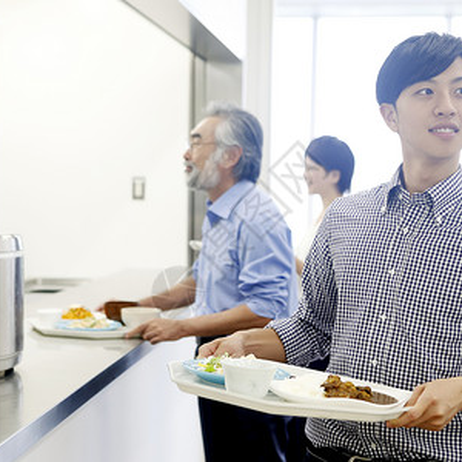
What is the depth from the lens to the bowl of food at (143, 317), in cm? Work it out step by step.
Opposite edges: (124, 325), (159, 309)
True span across the line of sight: about 12.1 cm
Span in pixels = sqrt((159 - 124)^2 + (325 - 309)^2) = 38 px
Focal length: about 760 px
Distance from the camera = focal length * true span / span in pixels = 760 * 12.1 / 38 = 242.0 cm
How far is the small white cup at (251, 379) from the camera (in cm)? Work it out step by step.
Opposite edges: (222, 368), (276, 368)
True span across the line of sight: about 9.7 cm
Span in pixels = 276 - 222 = 54 px
Distance from the camera = focal length * true span / span in pixels = 760 * 9.7 / 54 = 136.5 cm
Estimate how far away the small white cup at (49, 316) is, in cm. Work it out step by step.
Opposite edges: (36, 316), (60, 316)
True span across the line of sight: about 7.7 cm
Span in pixels = 60 - 36 = 24 px
Distance from the camera = focal length * true span / span in pixels = 760 * 7.7 / 24 = 243.8 cm
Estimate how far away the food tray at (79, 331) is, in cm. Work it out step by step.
Opposite edges: (31, 327), (126, 333)
True span across the line of sight: about 28.6 cm
Span in pixels = sqrt((126 - 31)^2 + (333 - 327)^2) = 95 px
Distance from the camera = focal length * true span / span in pixels = 760 * 28.6 / 95 = 228.8 cm
